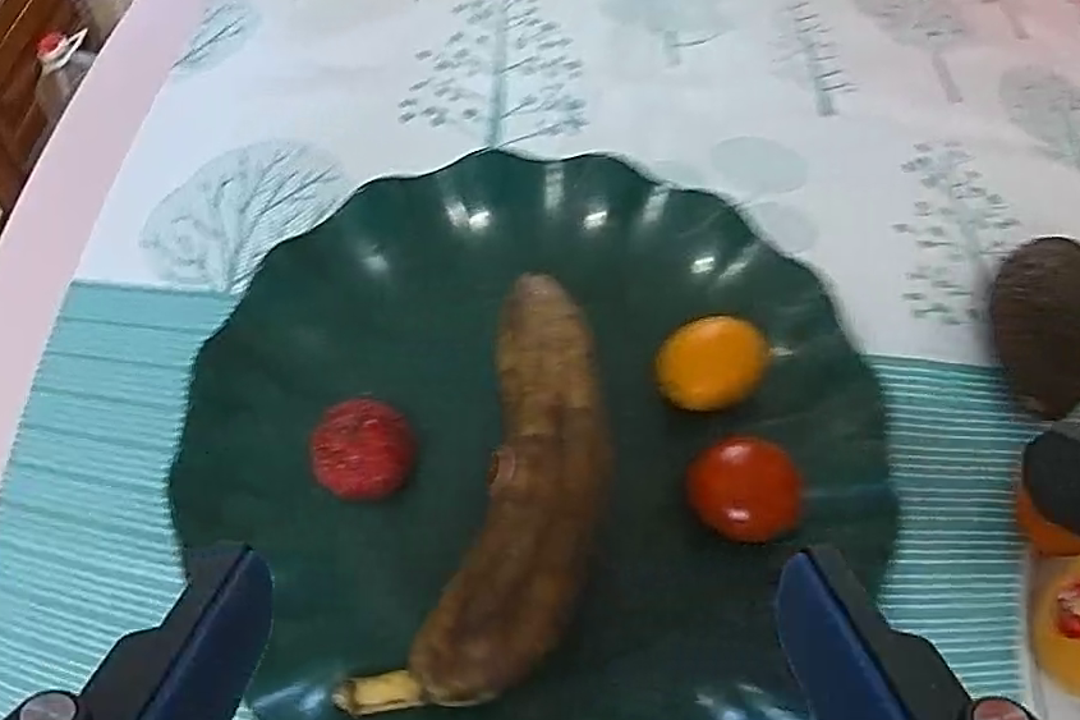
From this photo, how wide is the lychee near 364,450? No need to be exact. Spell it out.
Three centimetres.
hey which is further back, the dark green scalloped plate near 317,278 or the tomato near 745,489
The dark green scalloped plate.
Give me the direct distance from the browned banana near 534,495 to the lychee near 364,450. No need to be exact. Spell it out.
Six centimetres.
